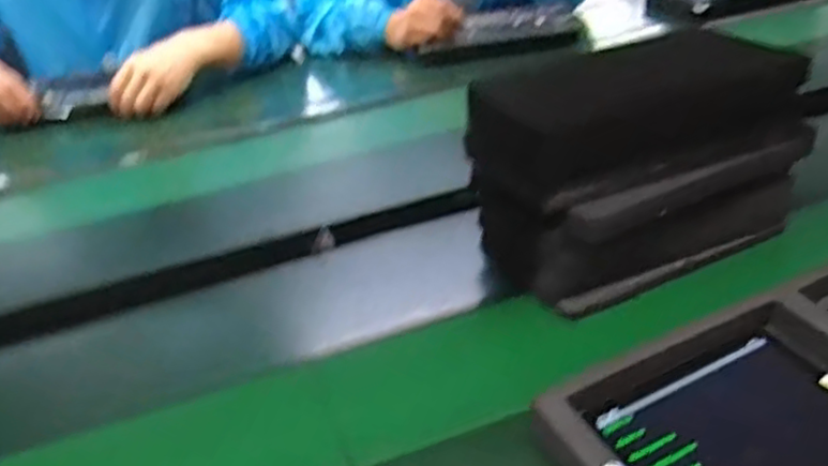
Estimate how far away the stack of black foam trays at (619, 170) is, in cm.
64.1
